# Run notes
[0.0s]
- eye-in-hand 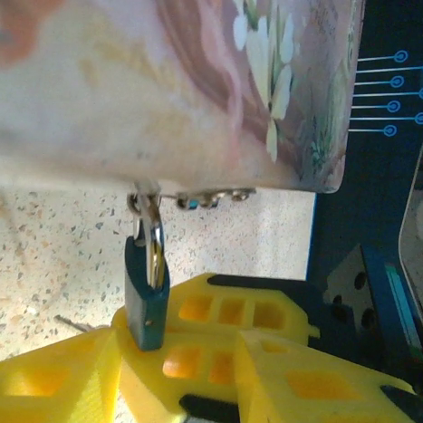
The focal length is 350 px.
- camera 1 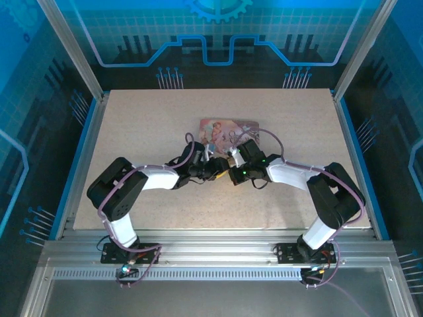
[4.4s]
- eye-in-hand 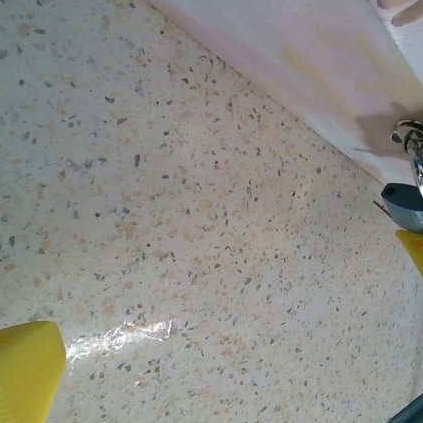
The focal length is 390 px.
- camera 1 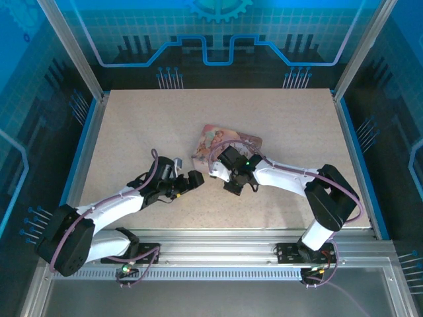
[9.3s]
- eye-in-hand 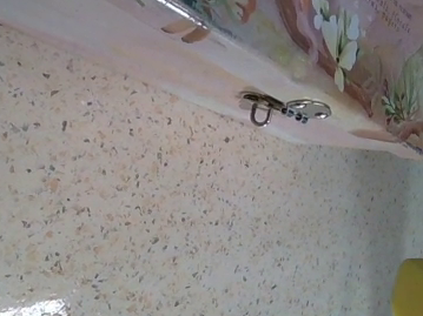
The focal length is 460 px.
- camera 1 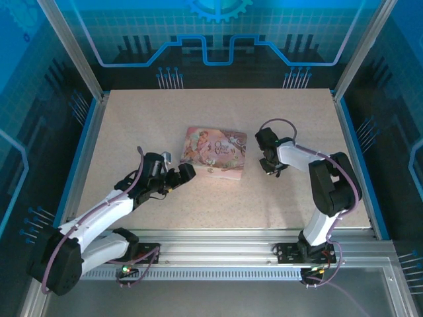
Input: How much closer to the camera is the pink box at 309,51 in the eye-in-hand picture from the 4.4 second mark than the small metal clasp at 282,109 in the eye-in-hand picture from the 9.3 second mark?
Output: 5.2cm.
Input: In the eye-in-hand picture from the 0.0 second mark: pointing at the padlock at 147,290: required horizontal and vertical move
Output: 0.8cm to the left, 1.1cm up.
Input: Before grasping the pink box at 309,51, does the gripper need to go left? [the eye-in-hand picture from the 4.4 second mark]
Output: No.
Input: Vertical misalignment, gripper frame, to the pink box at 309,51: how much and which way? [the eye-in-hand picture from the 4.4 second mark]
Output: 5.9cm up.
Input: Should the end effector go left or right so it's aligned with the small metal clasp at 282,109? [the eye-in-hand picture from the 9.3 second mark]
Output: Right.
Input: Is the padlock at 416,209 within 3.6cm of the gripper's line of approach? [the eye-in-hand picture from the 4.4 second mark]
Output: No.
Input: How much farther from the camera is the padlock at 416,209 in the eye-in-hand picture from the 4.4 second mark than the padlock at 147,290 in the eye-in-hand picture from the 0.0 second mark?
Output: 6.6cm.
